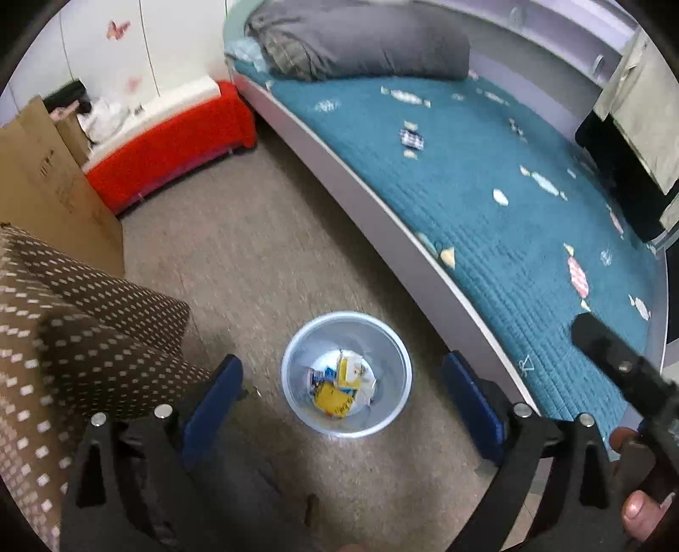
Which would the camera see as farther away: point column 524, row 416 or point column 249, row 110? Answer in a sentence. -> I'd go with point column 249, row 110.
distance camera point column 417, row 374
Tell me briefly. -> About 729 millimeters.
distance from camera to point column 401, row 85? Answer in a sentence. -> It's roughly 721 millimeters from the lens.
